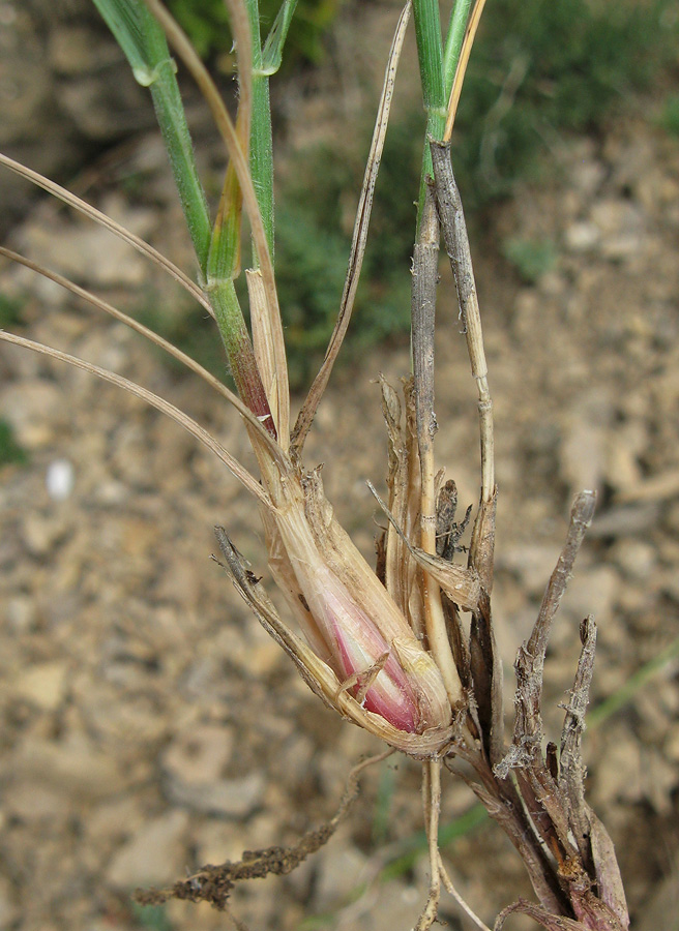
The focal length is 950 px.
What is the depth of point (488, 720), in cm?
11.5
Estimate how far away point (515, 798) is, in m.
0.12
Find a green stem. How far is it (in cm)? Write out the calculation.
Location: (240, 351)
Endpoints: (217, 284), (273, 436)
Span in pixels = √((273 − 217)² + (436 − 284)²) = 162 px
Physical span ≈ 1.7 cm
Distance from the camera = focal length × physical span ÷ span in pixels = 950 × 1.7 ÷ 162 = 10.0 cm
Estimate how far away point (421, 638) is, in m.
0.11
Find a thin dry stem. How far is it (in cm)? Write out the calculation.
Location: (424, 432)
Endpoints: (429, 188), (453, 706)
Span in pixels = √((453 − 429)² + (706 − 188)²) = 519 px
Physical span ≈ 5.9 cm
Distance from the camera = focal length × physical span ÷ span in pixels = 950 × 5.9 ÷ 519 = 10.8 cm
